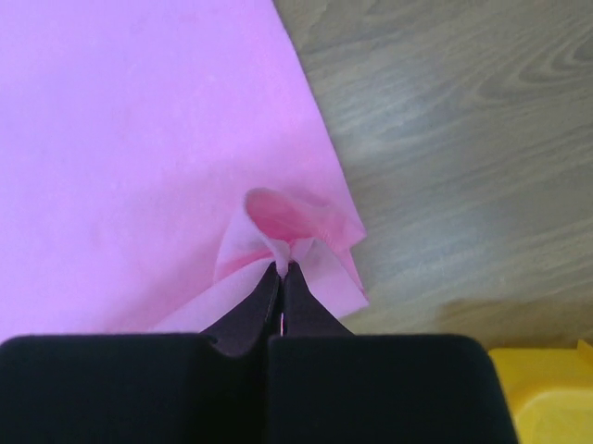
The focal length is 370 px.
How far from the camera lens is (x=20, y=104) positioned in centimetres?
20.5

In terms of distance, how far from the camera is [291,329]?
0.081m

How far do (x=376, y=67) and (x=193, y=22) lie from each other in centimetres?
10.2

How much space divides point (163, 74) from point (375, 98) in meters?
0.118

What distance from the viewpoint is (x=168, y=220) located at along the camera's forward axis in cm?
21.5

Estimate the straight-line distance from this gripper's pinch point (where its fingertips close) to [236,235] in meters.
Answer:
0.065

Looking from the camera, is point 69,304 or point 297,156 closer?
point 297,156

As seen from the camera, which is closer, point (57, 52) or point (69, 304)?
point (57, 52)

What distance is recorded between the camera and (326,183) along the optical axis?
0.207 m

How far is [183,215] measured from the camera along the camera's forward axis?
21.4cm

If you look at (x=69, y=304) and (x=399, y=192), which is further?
(x=69, y=304)

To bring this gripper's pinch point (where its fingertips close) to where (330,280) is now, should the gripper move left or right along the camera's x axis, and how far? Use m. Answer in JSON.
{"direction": "right", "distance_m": 0.024}

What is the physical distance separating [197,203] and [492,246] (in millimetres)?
173

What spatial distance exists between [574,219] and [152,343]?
0.242 meters

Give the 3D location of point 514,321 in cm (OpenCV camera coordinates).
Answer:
(13.0, 5.9, 21.7)

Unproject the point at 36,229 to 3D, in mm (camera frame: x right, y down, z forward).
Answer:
(-160, 4, 219)

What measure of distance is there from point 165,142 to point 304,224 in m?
0.092

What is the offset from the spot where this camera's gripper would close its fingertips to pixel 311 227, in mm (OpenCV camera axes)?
(13, -18, 57)

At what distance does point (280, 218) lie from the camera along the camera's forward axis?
204 millimetres

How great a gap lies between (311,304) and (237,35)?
160 mm

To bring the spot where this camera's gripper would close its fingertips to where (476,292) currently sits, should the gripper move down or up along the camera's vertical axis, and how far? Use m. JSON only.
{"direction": "down", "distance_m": 0.021}

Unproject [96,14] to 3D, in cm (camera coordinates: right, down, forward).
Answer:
(-11.0, -11.4, 19.5)

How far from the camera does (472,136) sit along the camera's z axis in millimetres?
199

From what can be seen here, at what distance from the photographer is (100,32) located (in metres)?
0.197

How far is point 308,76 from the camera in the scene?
0.197 m
